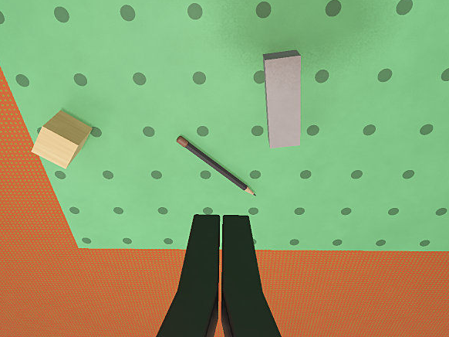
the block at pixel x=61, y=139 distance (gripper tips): 236 mm
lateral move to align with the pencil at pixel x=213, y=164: left 11 mm
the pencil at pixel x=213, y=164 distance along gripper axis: 193 mm
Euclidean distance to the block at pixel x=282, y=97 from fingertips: 189 mm
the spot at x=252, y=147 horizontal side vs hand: right
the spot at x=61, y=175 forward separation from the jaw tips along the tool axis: 204 mm
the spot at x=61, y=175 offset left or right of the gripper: left 196 mm
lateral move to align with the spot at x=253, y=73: right 28 mm
